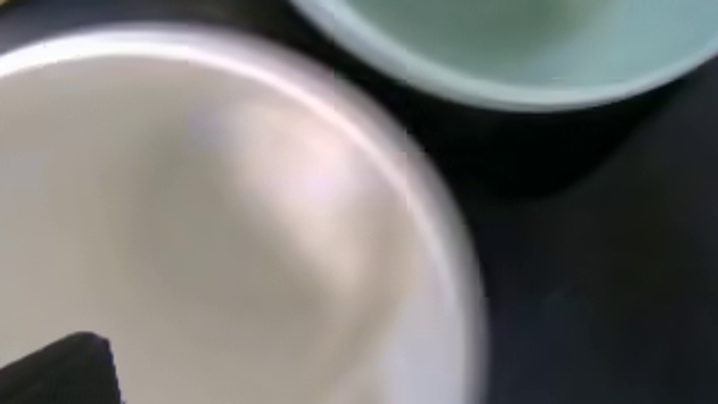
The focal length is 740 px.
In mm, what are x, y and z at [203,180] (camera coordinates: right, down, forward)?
(-33, -5, 171)

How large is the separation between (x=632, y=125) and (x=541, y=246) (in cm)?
3.5

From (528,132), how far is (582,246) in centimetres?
3.1

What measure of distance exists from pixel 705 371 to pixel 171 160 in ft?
0.450

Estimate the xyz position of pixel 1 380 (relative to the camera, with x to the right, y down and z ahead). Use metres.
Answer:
(-0.037, 0.019, 0.088)

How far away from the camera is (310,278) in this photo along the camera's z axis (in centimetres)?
17.7

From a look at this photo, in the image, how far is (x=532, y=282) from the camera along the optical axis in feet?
0.573

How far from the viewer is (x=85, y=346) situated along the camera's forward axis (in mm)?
99

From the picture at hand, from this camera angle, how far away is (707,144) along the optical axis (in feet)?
0.530

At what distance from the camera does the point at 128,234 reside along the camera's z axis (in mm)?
175

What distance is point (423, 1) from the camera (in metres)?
0.155

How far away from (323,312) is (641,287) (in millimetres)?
76

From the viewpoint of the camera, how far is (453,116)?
6.44 inches

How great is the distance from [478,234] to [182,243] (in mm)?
67

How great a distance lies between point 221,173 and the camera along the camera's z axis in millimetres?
170

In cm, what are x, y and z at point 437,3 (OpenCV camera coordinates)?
(1.7, -4.3, 15.5)

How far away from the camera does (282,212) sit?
0.565 feet
